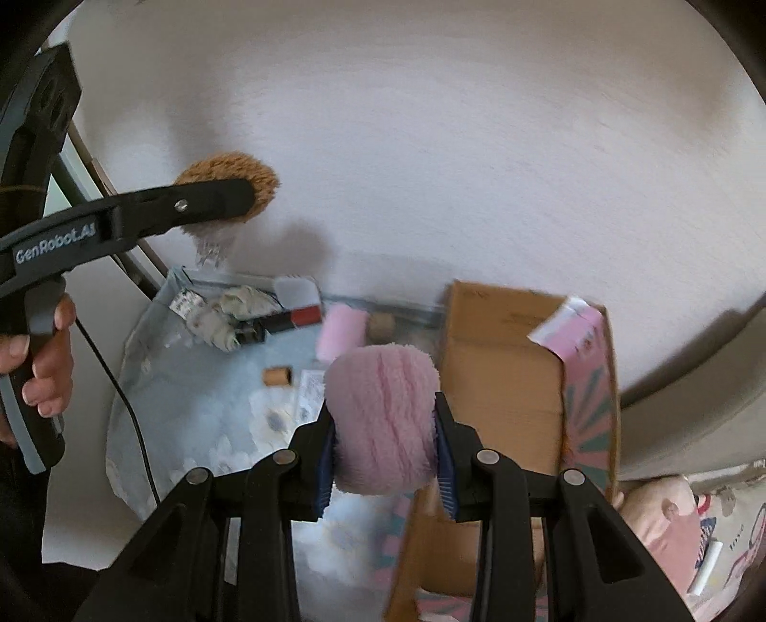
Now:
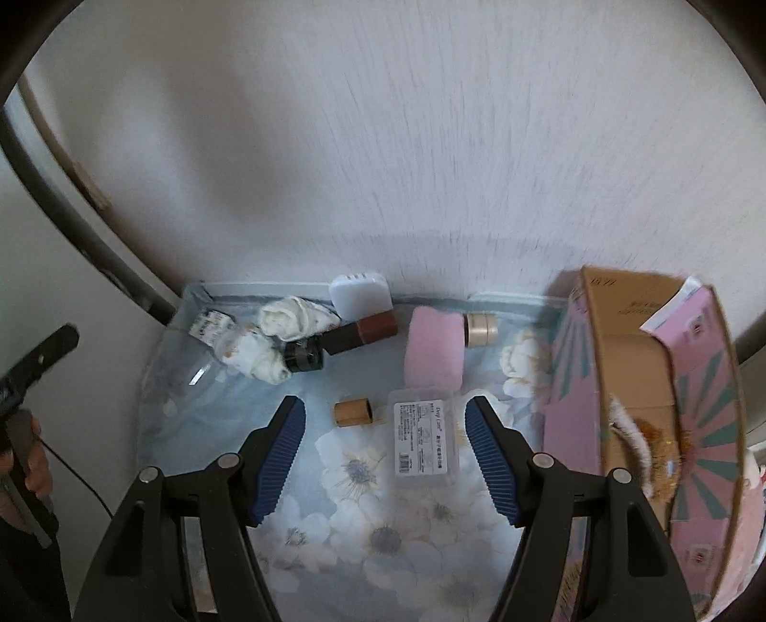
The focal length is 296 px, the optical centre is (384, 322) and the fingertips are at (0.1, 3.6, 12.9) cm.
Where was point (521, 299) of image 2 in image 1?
[416, 305]
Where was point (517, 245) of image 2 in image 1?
[409, 262]
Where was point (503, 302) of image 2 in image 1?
[402, 306]
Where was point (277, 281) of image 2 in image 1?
[238, 273]
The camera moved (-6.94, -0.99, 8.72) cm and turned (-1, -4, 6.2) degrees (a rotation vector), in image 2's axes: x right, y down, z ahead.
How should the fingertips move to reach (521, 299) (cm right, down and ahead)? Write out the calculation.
In image 1: (416, 305)
Lens distortion: too large to triangulate
Estimated depth ≈ 25.1 cm
Right of the camera ≈ 12.7 cm
Down from the camera ≈ -2.1 cm
From the fingertips = (right, down, depth) − fingertips = (12.7, -2.1, 25.1) − (0.1, 3.6, 12.9) = (12.6, -5.7, 12.2) cm
Would the fingertips close on that exact spot? no
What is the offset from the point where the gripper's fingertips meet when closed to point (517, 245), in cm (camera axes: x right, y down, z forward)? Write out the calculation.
In image 1: (409, 262)
Lens distortion: too large to triangulate
Estimated depth ≈ 20.0 cm
Right of the camera ≈ 10.0 cm
Down from the camera ≈ -5.7 cm
From the fingertips = (right, down, depth) − fingertips = (10.0, -5.7, 20.0) − (0.1, 3.6, 12.9) = (9.9, -9.3, 7.1) cm
Would the fingertips close on that exact spot? no
